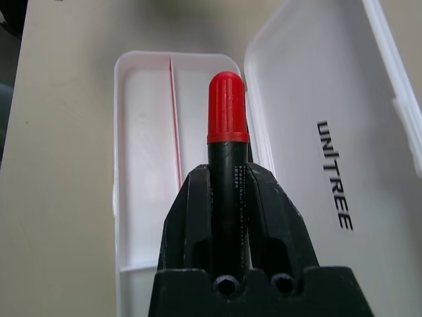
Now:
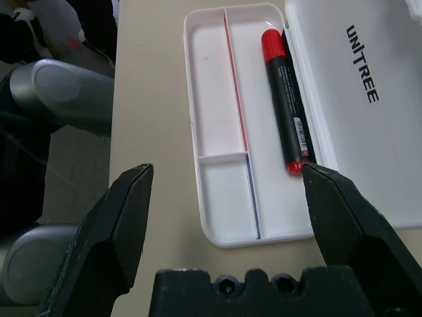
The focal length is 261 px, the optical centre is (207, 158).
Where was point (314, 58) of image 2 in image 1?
[274, 138]
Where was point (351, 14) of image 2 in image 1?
[326, 109]
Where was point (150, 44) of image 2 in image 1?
[67, 86]
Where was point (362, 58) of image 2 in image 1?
[335, 168]
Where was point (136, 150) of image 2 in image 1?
[31, 248]
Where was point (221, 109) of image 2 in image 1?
[157, 189]
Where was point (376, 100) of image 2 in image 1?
[348, 228]
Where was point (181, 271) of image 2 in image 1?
on the gripper
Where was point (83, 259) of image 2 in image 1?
on the gripper
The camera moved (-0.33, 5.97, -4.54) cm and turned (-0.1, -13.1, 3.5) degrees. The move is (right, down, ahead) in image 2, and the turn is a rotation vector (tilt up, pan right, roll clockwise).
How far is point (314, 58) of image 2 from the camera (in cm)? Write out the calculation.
In image 1: (274, 138)
Lens distortion: small
With the camera's turn undone = (274, 138) rotated by (0.1, 13.1, -3.5) degrees = (341, 129)
Shift in y = 129 − 58 = 71 px
Pixels from centre = 129 − 158 = -29 px
Depth = (focal length × move down − pixels from centre × move ahead) ÷ shift = (261 × 5.97 − (-29) × (-4.54)) ÷ 71 = (1558.17 − 131.66) ÷ 71 = 1426.51 ÷ 71 = 20.1 cm
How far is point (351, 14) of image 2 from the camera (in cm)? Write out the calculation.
In image 1: (326, 109)
Lens distortion: small
With the camera's turn undone = (326, 109) rotated by (0.1, 13.1, -3.5) degrees = (404, 91)
Shift in y = 91 − 14 = 77 px
Pixels from centre = 91 − 158 = -67 px
Depth = (focal length × move down − pixels from centre × move ahead) ÷ shift = (261 × 5.97 − (-67) × (-4.54)) ÷ 77 = (1558.17 − 304.18) ÷ 77 = 1253.99 ÷ 77 = 16.3 cm
